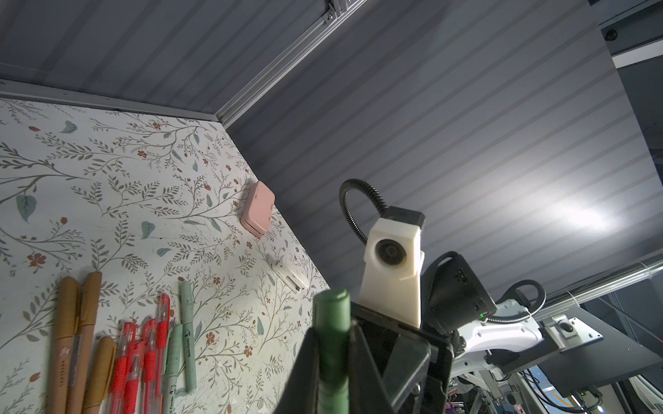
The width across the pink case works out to 7.3 cm.
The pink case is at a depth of 56.0 cm.
